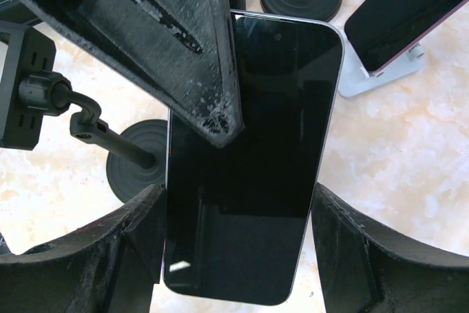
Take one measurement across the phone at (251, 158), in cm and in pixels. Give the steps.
True size ≈ 6.8 cm
Opposite edges: (168, 140), (317, 172)
Size in the image = sqrt((317 - 168)^2 + (172 - 140)^2) = 152 px
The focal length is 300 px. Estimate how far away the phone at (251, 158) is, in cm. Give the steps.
Depth = focal length * true size / size in the image = 300 * 6.8 / 152 = 13.4 cm
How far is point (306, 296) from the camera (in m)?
0.318
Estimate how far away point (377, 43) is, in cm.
31.0
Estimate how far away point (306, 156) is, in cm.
13.3
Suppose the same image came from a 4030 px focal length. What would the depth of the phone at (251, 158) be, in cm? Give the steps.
Depth = focal length * true size / size in the image = 4030 * 6.8 / 152 = 180.3 cm
